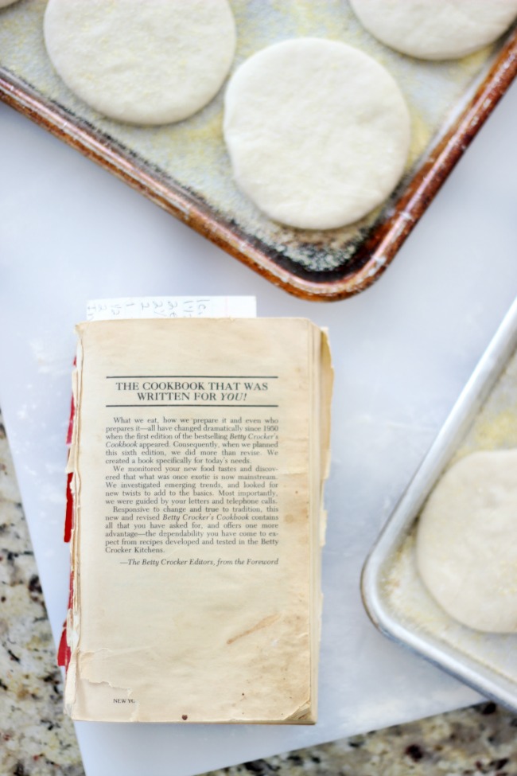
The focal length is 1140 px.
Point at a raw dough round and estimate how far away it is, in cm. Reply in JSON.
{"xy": [315, 132], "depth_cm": 50.6}
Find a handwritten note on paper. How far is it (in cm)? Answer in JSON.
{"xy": [172, 307], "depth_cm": 52.8}
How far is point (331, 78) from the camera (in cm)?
50.6
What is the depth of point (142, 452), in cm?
50.7
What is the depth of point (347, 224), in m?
0.514
